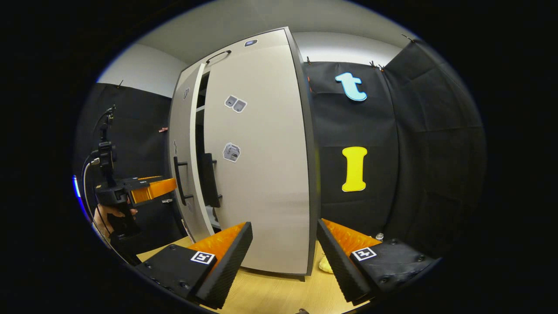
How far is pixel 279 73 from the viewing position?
0.276 metres

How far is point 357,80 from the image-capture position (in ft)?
2.287

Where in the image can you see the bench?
[270, 292]

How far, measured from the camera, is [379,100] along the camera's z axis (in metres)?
0.684

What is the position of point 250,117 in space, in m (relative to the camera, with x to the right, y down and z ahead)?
(-0.070, -0.119, 0.314)

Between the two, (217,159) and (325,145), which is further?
(325,145)

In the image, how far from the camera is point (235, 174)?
1.141 ft

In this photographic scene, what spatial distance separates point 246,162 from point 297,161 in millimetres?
124

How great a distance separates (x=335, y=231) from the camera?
10.5cm

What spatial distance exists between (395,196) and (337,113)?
2.519 feet

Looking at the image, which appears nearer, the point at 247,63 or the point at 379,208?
the point at 247,63

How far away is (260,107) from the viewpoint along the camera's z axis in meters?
0.303

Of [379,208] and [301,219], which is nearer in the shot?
[301,219]

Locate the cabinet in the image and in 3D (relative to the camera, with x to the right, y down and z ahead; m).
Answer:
(244, 144), at (-0.087, -0.046, 0.328)

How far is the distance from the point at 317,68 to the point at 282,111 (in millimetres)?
807

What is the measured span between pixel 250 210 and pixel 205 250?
28.5cm

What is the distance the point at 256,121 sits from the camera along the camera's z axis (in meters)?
0.310

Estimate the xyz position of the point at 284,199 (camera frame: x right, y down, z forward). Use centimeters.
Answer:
(1.1, 10.1, 31.0)

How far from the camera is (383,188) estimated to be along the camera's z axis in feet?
2.391
